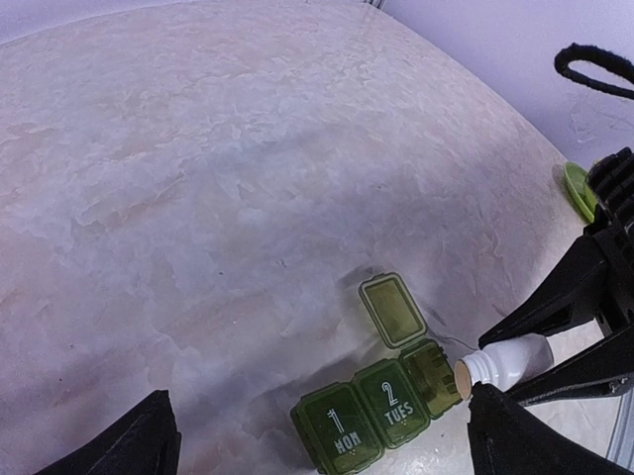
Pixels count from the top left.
- Please determine how far apart the white bottle at (511,360) and the organizer at (381,407) are.
- about 6.5 cm
- Please determine how far apart pixel (568,163) and pixel (278,34) are.
- about 45.2 cm
- Please determine how far apart pixel (258,344) and pixel (205,382) are.
- about 3.3 cm
- Please determine how far apart pixel (576,335) and pixel (420,91) are.
- about 33.6 cm
